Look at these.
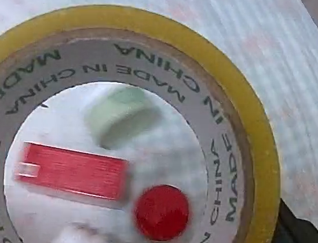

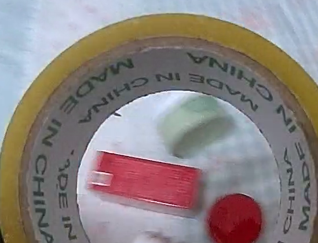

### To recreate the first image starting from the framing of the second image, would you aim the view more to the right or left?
right

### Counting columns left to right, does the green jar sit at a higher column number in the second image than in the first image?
yes

